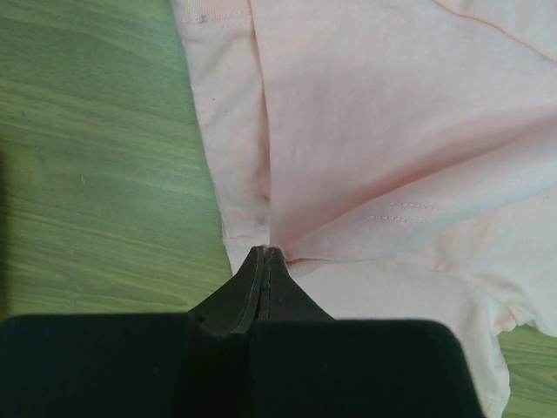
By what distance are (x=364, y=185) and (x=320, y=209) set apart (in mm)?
30

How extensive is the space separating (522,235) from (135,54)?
0.258 meters

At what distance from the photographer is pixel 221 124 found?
0.193 meters

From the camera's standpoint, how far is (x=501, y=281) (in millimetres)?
229

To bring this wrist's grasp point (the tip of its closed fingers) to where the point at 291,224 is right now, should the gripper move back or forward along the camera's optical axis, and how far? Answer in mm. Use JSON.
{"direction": "forward", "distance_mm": 64}

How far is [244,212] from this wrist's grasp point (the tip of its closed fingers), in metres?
0.066

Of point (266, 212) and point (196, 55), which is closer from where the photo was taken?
point (196, 55)

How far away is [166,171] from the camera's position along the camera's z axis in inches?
8.13

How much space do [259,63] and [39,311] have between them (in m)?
0.228

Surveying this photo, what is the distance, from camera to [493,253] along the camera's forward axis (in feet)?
0.722

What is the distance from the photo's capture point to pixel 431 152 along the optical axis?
0.199 m

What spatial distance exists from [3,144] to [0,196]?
3.4 cm

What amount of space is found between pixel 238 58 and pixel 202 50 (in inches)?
0.74

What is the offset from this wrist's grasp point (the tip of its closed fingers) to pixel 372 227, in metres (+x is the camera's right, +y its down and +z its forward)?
(0.061, -0.010, 0.054)

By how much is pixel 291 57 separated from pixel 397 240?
123mm

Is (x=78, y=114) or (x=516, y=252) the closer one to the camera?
(x=78, y=114)

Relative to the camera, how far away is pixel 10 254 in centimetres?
22.5

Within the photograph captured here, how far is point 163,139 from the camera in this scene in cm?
20.0

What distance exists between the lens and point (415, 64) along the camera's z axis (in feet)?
0.601

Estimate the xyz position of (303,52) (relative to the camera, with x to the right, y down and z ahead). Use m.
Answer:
(0.012, -0.086, 0.181)

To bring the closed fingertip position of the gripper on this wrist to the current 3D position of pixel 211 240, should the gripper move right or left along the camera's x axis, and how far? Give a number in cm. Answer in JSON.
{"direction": "left", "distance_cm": 3.9}

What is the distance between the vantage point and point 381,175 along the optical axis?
0.668 ft

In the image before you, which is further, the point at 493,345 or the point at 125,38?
the point at 493,345

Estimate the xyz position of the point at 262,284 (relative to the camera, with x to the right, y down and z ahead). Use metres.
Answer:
(-0.005, 0.021, 0.100)

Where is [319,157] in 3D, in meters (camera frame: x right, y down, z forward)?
(0.023, -0.033, 0.200)
